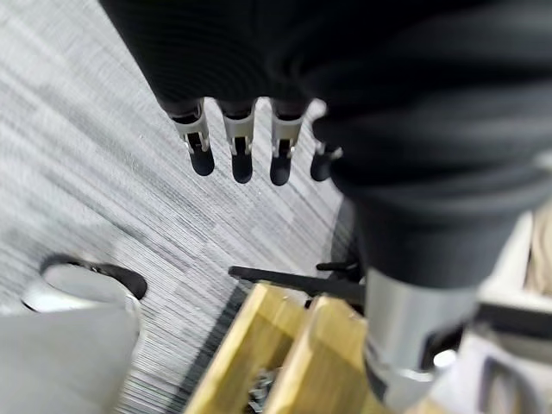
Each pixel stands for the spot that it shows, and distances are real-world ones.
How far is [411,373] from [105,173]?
24.31 inches

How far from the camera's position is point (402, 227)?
53 millimetres

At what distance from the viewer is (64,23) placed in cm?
50.1

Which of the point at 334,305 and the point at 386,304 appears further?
the point at 334,305

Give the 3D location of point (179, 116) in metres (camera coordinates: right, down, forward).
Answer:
(-0.048, -0.049, 0.125)

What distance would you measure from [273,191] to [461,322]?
0.717m

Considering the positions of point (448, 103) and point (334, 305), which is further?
point (334, 305)

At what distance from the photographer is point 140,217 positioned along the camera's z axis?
567 mm

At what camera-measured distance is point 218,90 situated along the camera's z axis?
0.263ft

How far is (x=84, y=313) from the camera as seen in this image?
23.0 cm

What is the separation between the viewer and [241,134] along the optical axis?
0.514 ft

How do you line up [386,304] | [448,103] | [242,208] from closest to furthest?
[448,103] < [386,304] < [242,208]

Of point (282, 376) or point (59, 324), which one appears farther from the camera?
point (282, 376)

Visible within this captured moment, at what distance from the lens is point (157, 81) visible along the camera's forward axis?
8.0 centimetres

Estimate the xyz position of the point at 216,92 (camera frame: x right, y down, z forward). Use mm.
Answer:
(-20, -39, 82)

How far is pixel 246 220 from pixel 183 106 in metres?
0.607

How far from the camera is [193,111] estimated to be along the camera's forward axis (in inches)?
4.88

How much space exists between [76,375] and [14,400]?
0.036 metres

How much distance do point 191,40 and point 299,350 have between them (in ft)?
1.451

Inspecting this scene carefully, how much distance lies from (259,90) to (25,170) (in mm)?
589

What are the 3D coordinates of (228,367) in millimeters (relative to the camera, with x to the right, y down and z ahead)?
(-113, 296, 553)

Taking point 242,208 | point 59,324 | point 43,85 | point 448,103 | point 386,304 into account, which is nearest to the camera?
point 448,103

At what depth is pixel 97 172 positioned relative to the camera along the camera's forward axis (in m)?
0.526
